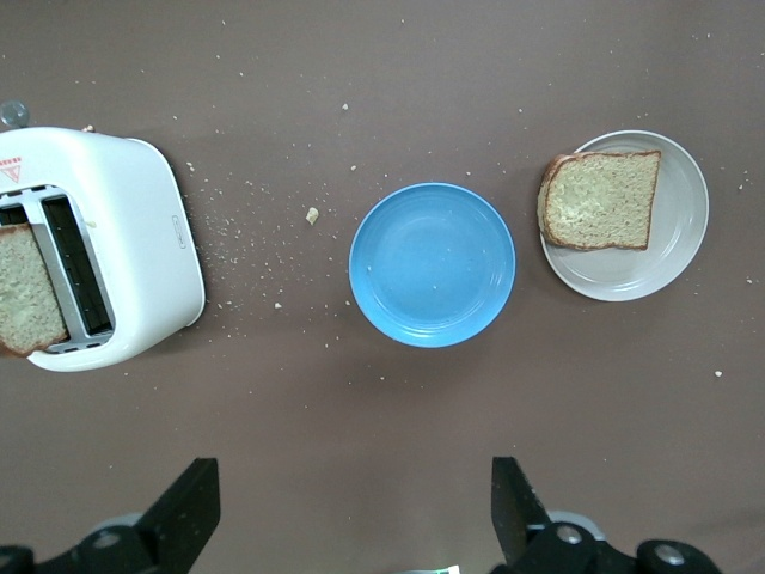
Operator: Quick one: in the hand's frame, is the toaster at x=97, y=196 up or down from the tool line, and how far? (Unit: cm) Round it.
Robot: The TCP, moving up or down in the gripper's own frame to center on the toaster at x=97, y=196, needs to go 12 centimeters up.
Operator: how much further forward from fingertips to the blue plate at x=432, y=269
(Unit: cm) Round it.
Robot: The gripper's remaining advance to be level with the blue plate at x=432, y=269 is 41 centimeters.
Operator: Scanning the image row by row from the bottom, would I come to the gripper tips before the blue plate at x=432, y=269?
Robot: Yep.
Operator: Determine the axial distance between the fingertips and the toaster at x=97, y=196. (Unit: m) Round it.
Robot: The remaining forward travel before the fingers are even with the toaster at x=97, y=196 is 0.25 meters.
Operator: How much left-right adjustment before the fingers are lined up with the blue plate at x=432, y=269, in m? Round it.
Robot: Taken left-right from the claw, the blue plate at x=432, y=269 is located 0.07 meters to the right.
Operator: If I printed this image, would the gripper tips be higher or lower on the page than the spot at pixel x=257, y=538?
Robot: The gripper tips are higher in the image.
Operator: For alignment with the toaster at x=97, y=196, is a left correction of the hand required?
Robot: Yep.
